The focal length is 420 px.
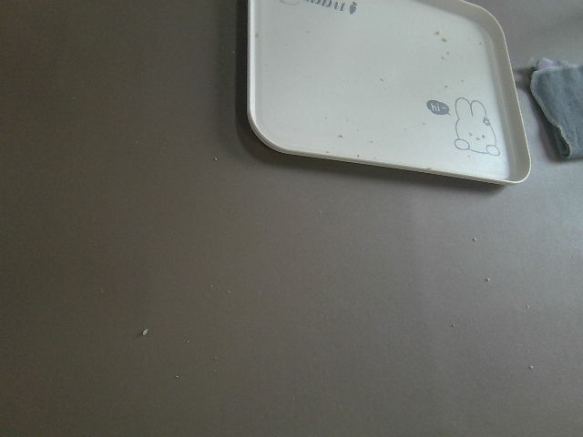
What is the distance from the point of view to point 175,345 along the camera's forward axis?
0.915 feet

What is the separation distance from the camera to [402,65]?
42.9 centimetres

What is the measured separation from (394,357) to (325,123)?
8.05 inches

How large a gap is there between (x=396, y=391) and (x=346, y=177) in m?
0.177

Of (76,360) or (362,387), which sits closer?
(76,360)

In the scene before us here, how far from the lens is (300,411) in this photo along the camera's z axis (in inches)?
11.66

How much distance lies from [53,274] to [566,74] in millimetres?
589

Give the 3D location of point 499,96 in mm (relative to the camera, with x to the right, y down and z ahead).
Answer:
(232, -140, 472)

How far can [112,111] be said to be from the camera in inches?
12.12

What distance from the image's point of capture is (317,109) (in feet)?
1.228

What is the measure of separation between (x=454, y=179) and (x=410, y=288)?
4.95 inches

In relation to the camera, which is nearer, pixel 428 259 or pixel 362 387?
pixel 362 387

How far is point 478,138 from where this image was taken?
439 mm

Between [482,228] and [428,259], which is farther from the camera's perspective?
[482,228]

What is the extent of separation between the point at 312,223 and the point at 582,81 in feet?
1.424

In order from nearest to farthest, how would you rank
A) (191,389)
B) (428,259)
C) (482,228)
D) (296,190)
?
(191,389) → (296,190) → (428,259) → (482,228)

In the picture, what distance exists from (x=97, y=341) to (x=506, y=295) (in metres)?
0.348

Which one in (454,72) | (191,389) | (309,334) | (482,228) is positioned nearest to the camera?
(191,389)

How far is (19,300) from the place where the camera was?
0.834 ft

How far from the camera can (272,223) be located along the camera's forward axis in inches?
12.96

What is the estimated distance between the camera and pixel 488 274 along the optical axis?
0.396 meters

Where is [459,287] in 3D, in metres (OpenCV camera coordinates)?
(0.150, 0.059, 0.379)

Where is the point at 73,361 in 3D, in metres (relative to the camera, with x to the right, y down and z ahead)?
(-0.132, 0.085, 0.255)
